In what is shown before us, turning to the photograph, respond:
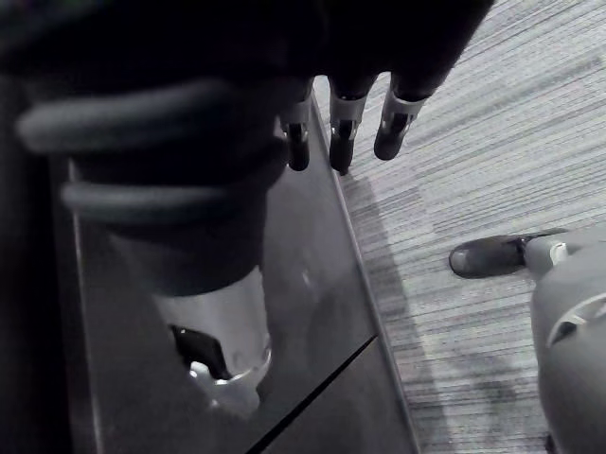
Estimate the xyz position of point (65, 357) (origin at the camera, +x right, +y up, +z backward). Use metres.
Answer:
(-0.063, -0.033, -0.077)

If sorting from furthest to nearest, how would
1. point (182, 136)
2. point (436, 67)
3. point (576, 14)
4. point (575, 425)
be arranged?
point (576, 14) → point (575, 425) → point (436, 67) → point (182, 136)

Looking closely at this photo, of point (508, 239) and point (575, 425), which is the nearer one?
point (575, 425)

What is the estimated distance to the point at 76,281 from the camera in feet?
0.272

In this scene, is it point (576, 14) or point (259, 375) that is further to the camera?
point (576, 14)

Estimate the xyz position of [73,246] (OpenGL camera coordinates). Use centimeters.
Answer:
(-6.6, -0.3, -8.4)

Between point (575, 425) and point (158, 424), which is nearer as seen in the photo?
point (158, 424)

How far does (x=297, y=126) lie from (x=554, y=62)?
639mm

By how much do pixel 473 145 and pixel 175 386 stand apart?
24.94 inches

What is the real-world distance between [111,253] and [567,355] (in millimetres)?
210

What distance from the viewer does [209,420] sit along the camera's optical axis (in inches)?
4.32

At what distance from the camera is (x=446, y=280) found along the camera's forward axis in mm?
551

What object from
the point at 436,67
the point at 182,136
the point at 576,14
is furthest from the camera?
the point at 576,14

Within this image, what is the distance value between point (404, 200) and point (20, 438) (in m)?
0.624

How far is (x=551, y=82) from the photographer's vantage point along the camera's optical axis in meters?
0.499

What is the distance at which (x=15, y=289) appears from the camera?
69 millimetres

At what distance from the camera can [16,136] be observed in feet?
0.260

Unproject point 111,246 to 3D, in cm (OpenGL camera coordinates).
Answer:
(-6.0, -0.3, -9.3)

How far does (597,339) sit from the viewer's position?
130mm

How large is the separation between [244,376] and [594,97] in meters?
0.706

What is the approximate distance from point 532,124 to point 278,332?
608mm

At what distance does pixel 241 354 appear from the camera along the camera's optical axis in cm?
7.8

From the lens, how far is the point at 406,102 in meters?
0.122
